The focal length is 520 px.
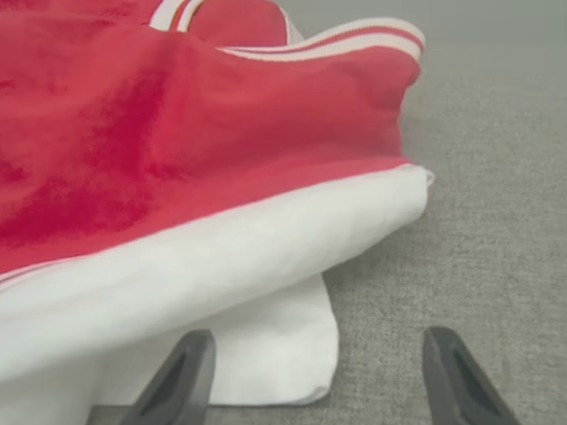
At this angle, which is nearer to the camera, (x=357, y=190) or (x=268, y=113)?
(x=357, y=190)

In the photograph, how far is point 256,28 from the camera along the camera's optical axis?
231 millimetres

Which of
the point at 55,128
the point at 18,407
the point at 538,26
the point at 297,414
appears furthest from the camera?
the point at 538,26

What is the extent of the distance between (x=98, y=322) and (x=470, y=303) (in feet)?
0.31

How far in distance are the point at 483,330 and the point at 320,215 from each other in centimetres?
5.3

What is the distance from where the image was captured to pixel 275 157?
16.5 cm

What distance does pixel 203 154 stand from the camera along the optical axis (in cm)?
16.3

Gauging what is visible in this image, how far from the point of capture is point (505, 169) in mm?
185

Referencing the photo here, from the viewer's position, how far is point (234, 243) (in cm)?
11.6

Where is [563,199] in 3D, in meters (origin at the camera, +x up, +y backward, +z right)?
(0.004, -0.169, 0.094)

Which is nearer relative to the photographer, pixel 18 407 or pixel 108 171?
pixel 18 407

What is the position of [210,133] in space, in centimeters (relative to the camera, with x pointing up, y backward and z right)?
(2.4, -16.2, -2.2)

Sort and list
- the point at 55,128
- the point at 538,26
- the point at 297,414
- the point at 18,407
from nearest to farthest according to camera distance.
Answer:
the point at 18,407 < the point at 297,414 < the point at 55,128 < the point at 538,26

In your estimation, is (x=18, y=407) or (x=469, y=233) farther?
(x=469, y=233)

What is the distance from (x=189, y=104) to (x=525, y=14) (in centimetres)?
45.5

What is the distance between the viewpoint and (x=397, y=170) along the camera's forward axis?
0.14m

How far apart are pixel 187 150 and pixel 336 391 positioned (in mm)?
86

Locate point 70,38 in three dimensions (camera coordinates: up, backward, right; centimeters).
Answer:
(5.5, -17.2, -6.8)

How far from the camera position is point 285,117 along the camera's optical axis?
0.16 metres

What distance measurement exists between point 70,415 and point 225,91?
0.336 ft

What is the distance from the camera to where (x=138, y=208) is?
0.16 m

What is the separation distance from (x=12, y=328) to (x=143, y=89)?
8.8 cm

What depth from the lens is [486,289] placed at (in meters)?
0.14
